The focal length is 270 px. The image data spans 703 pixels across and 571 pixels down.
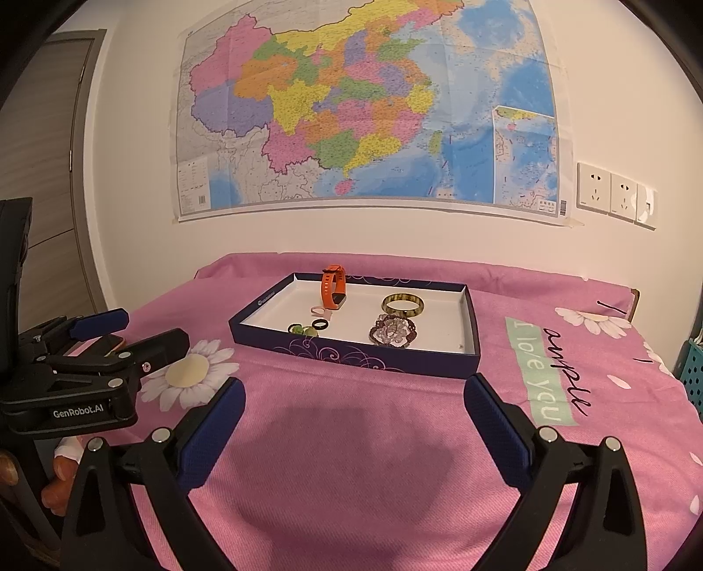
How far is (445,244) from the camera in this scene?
0.470 m

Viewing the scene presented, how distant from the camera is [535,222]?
1.296 ft

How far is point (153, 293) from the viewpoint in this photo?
810 millimetres

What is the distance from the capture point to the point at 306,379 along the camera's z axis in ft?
0.881

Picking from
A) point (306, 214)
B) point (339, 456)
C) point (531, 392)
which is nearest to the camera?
point (339, 456)

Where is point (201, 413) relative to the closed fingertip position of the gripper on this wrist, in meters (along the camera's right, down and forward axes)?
(-0.052, 0.000, -0.055)

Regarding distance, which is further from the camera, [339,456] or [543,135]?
[543,135]

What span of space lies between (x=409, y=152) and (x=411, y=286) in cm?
23.9

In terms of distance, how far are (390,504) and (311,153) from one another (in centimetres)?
54.6

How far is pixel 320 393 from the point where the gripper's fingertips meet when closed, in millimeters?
133

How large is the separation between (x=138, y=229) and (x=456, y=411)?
3.461ft

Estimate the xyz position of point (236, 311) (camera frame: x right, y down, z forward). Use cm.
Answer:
(-19.1, 1.2, 41.2)

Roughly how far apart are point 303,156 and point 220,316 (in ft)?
1.121

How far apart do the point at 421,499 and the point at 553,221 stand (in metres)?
0.495

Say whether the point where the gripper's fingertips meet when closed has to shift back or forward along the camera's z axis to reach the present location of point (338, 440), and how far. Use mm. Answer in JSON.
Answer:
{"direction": "forward", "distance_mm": 68}

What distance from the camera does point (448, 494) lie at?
0.144 m

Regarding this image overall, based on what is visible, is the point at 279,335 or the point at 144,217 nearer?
the point at 279,335

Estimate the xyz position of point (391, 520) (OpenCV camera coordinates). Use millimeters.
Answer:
(25, 139, 131)

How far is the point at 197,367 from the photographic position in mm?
278

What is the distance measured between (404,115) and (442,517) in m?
0.540

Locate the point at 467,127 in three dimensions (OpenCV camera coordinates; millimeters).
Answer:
(199, -307, 365)

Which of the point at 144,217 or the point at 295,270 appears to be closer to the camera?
the point at 295,270

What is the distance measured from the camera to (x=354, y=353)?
0.276 meters

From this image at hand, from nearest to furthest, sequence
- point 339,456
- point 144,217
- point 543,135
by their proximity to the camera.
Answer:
point 339,456
point 543,135
point 144,217

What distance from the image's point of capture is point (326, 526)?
0.129 meters

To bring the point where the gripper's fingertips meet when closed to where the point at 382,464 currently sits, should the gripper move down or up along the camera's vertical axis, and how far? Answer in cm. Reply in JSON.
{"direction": "down", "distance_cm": 8.3}

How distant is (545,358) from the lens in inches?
10.13
